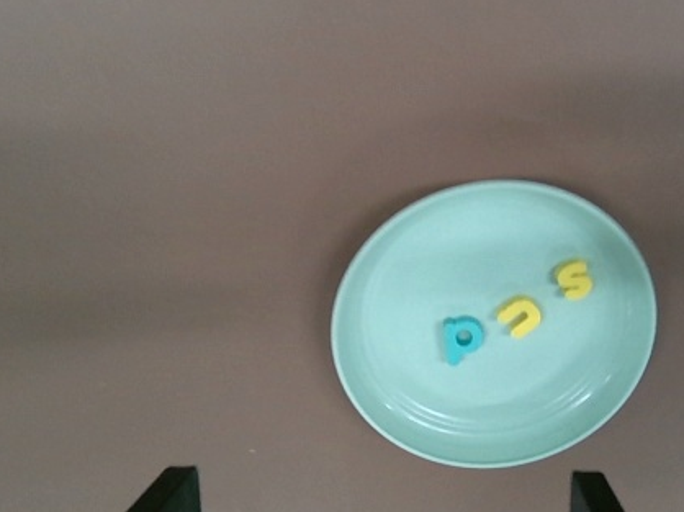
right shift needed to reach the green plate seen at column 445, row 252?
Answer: Yes.
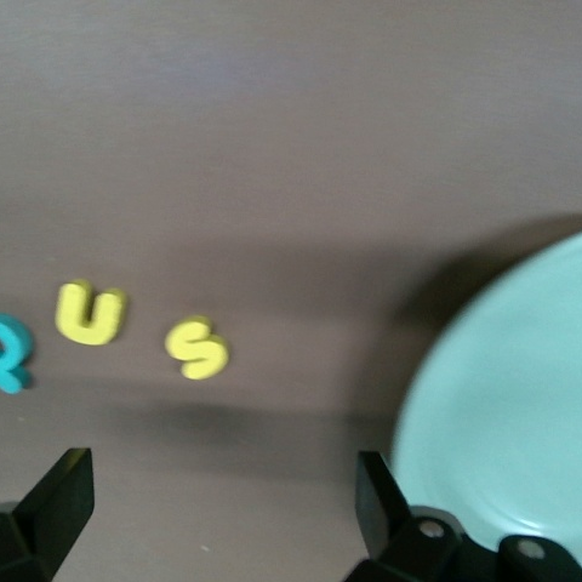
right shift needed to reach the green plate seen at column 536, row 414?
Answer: Yes.
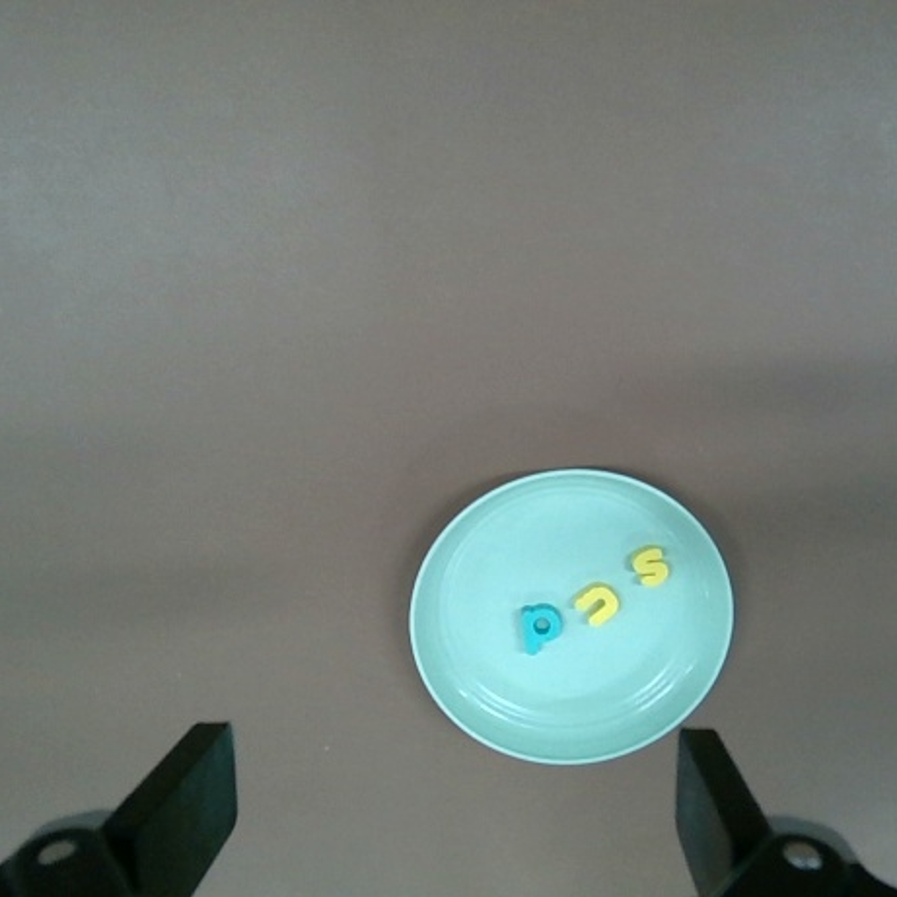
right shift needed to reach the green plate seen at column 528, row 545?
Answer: Yes.
